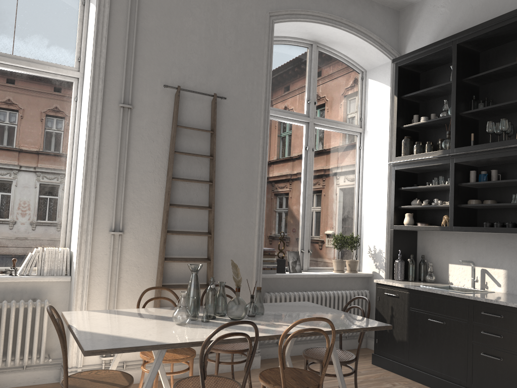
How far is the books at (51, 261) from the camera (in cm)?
411.0
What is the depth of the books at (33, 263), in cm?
402.8
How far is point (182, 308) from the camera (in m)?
3.000
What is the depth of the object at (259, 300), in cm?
357.9
